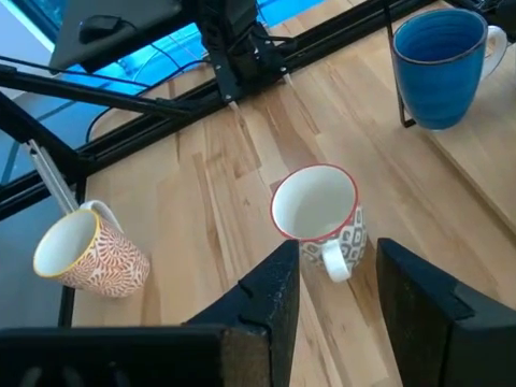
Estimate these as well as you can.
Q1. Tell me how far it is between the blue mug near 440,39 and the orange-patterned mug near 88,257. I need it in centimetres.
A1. ~44.9cm

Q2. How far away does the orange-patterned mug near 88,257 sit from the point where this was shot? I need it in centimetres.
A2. ~38.2cm

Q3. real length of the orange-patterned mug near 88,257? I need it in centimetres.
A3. ~11.6cm

